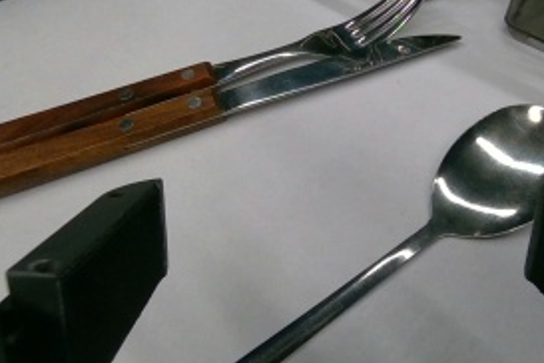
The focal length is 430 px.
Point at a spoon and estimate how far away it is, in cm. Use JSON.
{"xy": [515, 152], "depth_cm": 13.4}
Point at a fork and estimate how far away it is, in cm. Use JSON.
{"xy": [369, 28], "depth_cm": 19.4}
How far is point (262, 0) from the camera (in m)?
0.224
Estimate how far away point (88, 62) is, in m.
0.209
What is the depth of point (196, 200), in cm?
15.5
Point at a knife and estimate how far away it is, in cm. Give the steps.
Position in the image: (18, 168)
Endpoints: (204, 86), (216, 122)
Size in the image = sqrt((216 - 204)**2 + (122 - 86)**2) = 38 px
Physical size ~ 1.5 cm
Depth = focal length * physical size / size in the image = 430 * 1.5 / 38 = 17.0 cm
